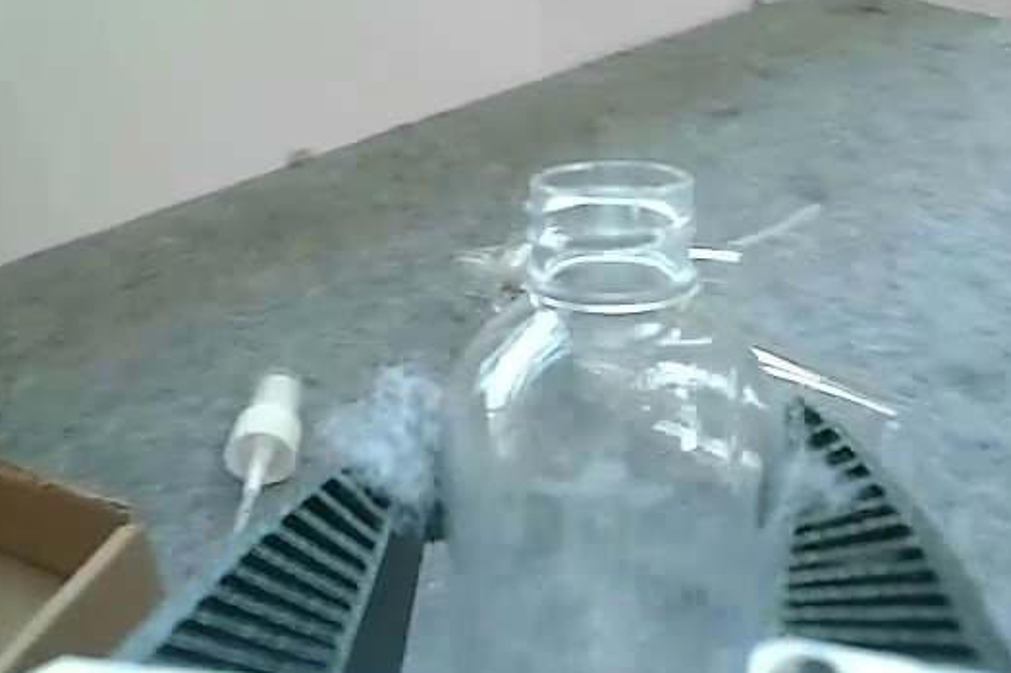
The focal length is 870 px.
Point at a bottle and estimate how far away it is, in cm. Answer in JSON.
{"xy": [610, 446], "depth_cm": 10.5}
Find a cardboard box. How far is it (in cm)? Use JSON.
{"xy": [2, 567], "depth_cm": 27.1}
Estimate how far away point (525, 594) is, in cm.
11.1
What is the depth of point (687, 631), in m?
0.107
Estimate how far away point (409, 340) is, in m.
0.354
